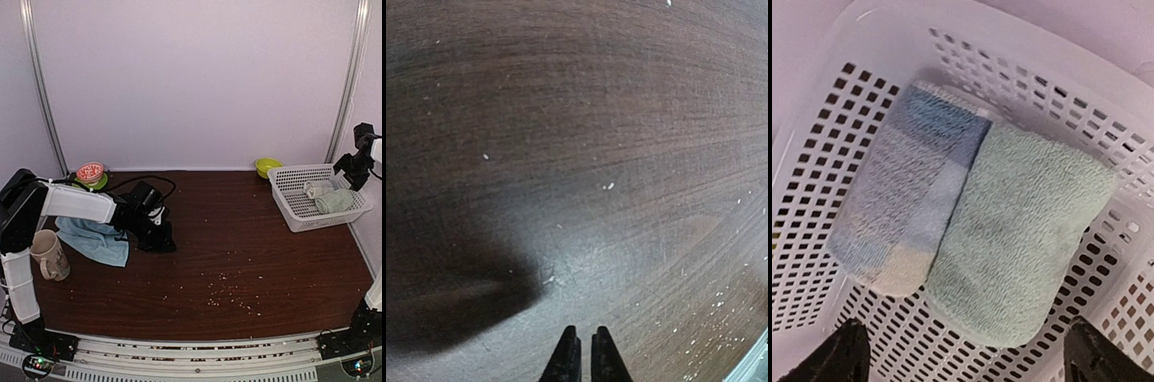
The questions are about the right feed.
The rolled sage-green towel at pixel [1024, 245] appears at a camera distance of 15.7 cm.
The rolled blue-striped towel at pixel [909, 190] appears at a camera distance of 18.7 cm.
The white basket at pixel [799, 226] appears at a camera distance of 20.3 cm.
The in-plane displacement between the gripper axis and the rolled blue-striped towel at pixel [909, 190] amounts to 3.2 cm to the left and 0.1 cm up.
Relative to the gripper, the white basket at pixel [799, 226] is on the left.
